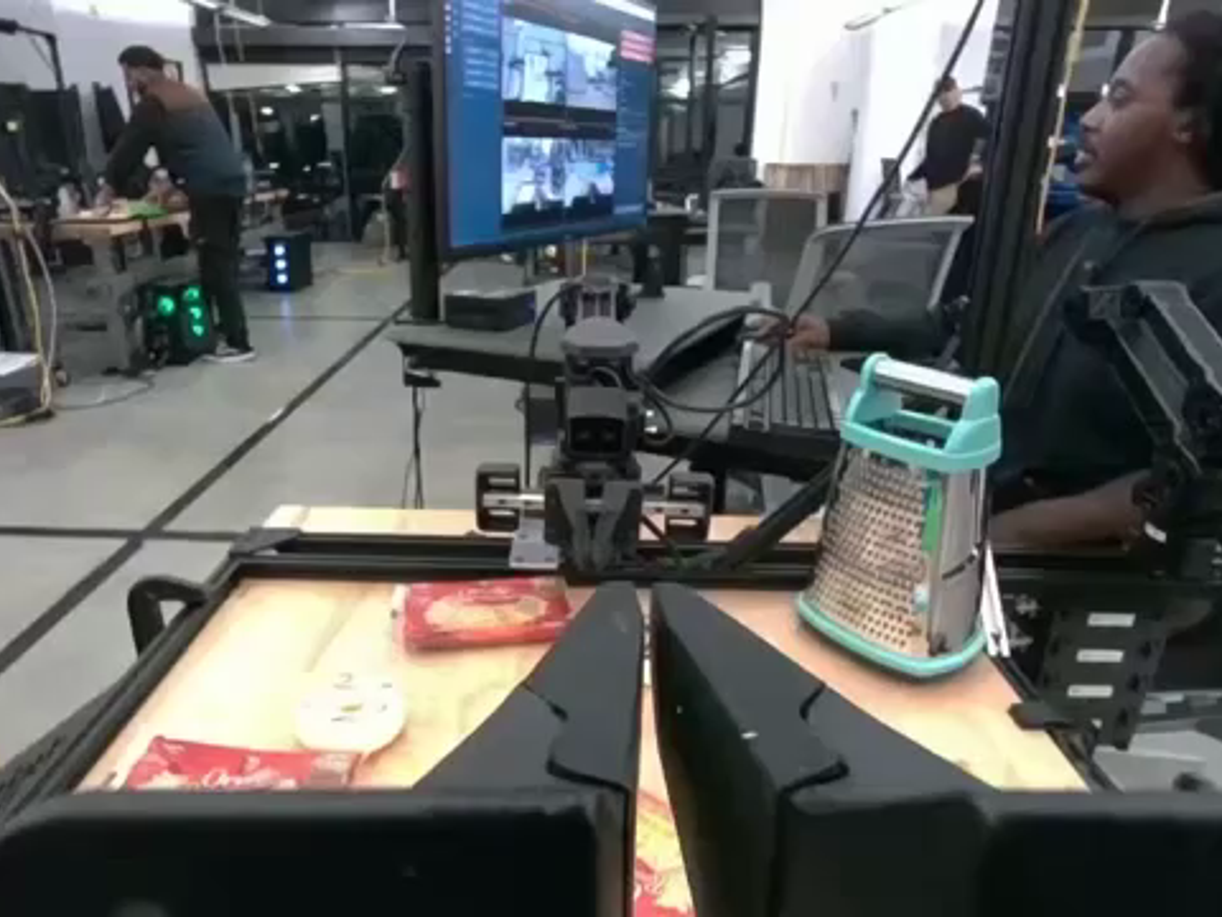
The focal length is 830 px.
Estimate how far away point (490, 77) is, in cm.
114.9
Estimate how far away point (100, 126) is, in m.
4.736
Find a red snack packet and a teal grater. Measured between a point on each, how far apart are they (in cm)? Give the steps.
Red snack packet: at (179, 765), depth ~ 57.5 cm
Teal grater: at (892, 597), depth ~ 69.3 cm
Difference in the image plane ~ 55.6 cm
Depth difference = 69.3 - 57.5 = 11.8 cm
Distance = sqrt(difference in the image plane**2 + depth difference**2) = sqrt(55.6**2 + 11.8**2) = 56.8 cm
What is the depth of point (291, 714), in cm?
65.3
